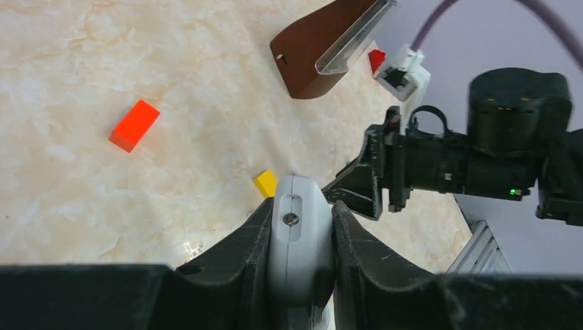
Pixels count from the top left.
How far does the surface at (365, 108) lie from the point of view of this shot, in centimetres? 65.0
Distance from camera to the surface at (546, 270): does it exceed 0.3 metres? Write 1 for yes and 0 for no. 1
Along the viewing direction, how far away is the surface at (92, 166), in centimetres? 34.4
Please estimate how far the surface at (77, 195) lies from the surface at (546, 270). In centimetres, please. 89.1
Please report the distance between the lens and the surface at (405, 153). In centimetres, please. 32.7
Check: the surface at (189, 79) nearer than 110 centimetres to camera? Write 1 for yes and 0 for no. 1
